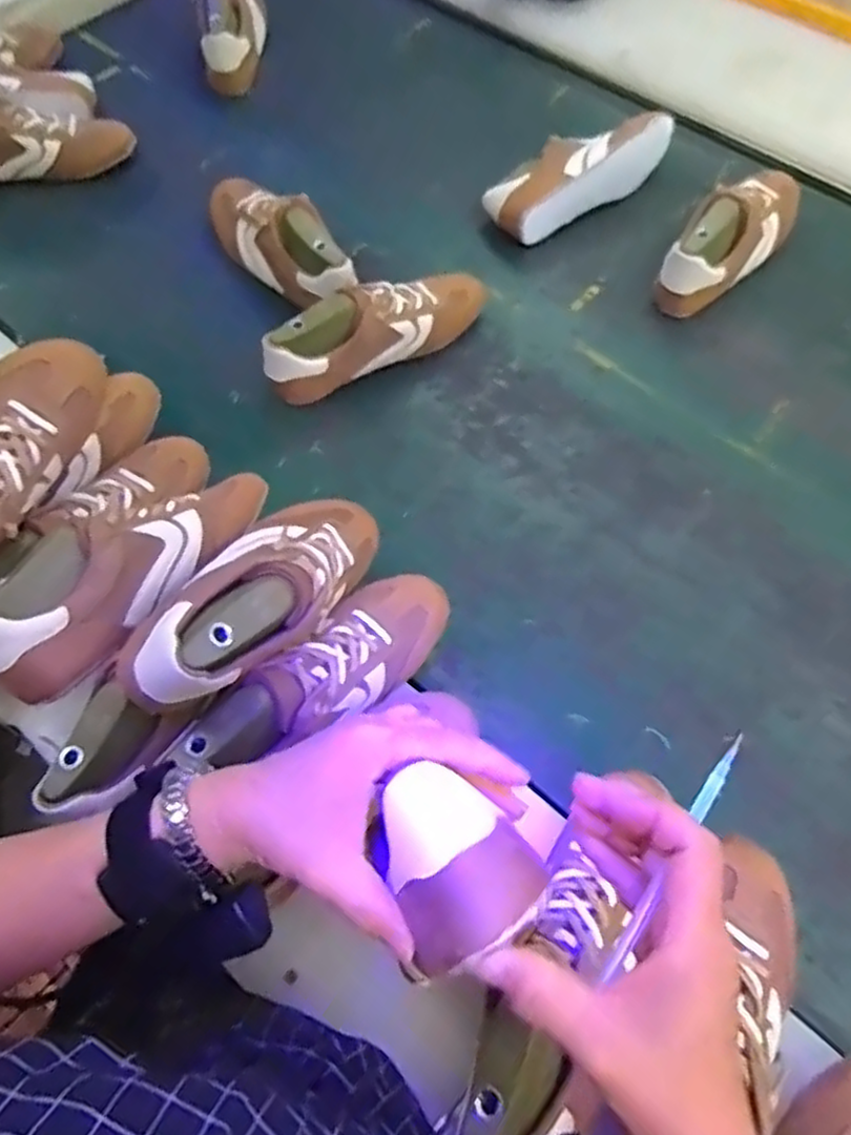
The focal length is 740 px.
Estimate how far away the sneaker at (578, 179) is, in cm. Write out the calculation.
Edge pixels: (489, 217), (674, 119)
Physical size across the line of sight: about 25.9 cm
Size in the image = sqrt((674 - 489)^2 + (217 - 119)^2) = 209 px
Distance from the camera = focal length * physical size / size in the image = 740 * 25.9 / 209 = 91.7 cm
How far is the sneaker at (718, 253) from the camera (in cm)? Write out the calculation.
Edge pixels: (790, 175), (657, 308)
Physical size across the line of sight: about 22.1 cm
Size in the image = sqrt((790 - 657)^2 + (308 - 175)^2) = 188 px
Distance from the camera = focal length * physical size / size in the image = 740 * 22.1 / 188 = 87.0 cm
